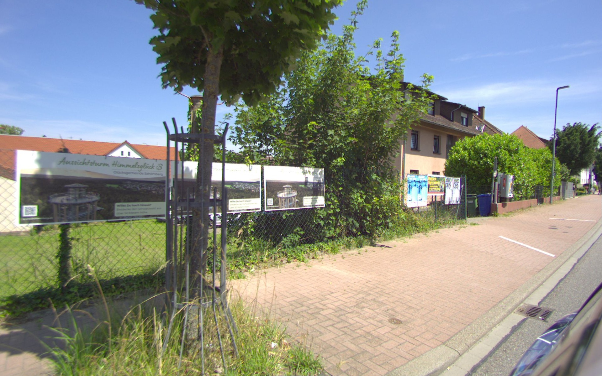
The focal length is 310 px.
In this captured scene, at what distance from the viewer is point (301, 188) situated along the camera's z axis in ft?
18.0

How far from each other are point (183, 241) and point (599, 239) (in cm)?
1552

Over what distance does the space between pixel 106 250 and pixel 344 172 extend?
12599 millimetres

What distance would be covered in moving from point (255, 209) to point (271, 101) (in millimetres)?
2161

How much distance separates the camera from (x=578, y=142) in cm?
2872

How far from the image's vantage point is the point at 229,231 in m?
6.03

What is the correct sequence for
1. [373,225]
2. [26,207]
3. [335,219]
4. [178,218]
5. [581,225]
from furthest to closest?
[581,225] → [373,225] → [335,219] → [178,218] → [26,207]

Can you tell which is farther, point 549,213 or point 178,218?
point 549,213

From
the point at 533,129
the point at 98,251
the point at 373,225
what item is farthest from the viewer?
the point at 533,129

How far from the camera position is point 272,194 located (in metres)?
5.07

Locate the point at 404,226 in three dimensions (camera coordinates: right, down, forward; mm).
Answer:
(2741, 1025, 7911)

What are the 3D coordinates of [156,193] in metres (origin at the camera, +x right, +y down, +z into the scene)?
(-1.72, 0.11, 3.83)

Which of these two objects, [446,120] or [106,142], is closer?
[446,120]

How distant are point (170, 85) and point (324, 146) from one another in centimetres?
374

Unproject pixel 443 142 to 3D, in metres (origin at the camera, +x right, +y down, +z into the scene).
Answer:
(11.59, -3.19, 24.59)

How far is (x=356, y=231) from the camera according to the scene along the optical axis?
6.70 m

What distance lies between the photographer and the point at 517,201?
52.9 ft

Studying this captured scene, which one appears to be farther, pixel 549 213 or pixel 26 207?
pixel 549 213

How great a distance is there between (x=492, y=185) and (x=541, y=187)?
316 inches

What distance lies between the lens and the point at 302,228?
6586 millimetres

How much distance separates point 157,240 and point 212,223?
13.5 metres

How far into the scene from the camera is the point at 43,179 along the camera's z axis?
310 centimetres

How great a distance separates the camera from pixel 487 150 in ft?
53.7
